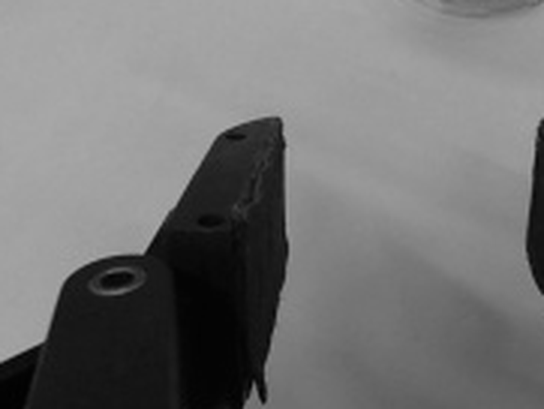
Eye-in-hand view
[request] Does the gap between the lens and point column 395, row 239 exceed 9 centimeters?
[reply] yes
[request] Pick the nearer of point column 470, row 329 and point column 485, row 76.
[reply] point column 470, row 329
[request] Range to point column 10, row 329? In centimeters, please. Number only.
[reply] 13.1
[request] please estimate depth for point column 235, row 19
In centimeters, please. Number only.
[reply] 16.9
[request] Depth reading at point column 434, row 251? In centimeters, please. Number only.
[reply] 12.4
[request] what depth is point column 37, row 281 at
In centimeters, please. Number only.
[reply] 13.6
